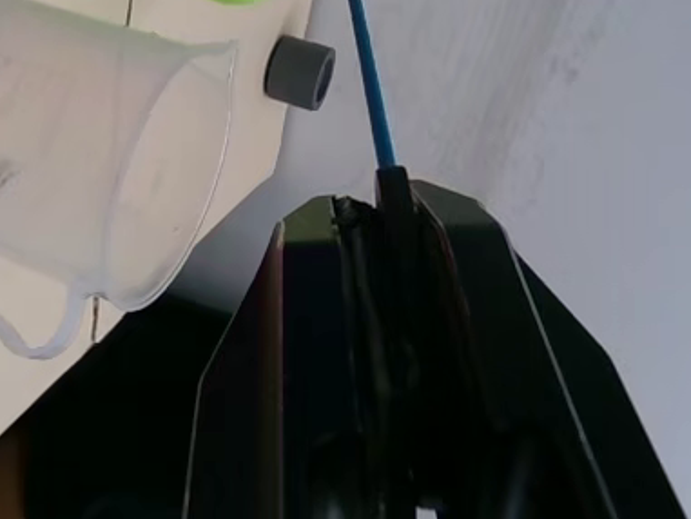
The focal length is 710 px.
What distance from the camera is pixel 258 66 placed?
650mm

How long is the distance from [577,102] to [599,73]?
37mm

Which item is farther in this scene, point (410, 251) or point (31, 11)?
point (31, 11)

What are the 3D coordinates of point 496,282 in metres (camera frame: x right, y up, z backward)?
(0.014, -0.002, -0.070)

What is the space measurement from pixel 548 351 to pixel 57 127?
196 millimetres

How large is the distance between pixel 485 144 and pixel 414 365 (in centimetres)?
76.5

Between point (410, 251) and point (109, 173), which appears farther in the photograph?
point (109, 173)

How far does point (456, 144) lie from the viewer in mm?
818

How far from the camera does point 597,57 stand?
0.72m

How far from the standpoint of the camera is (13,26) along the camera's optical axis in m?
0.22

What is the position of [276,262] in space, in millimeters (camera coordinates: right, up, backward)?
(-7, 0, -73)

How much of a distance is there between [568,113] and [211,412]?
2.486 feet

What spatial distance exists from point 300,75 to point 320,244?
0.64 meters

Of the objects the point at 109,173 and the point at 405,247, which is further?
the point at 109,173

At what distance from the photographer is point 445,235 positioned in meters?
0.07

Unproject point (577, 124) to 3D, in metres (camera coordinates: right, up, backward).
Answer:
(0.247, 0.146, -0.764)

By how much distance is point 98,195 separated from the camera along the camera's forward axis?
0.733 feet

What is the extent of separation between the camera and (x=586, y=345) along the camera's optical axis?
0.227 ft

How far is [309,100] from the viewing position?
0.70 m

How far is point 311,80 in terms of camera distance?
693 millimetres

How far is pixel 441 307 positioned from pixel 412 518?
0.068ft
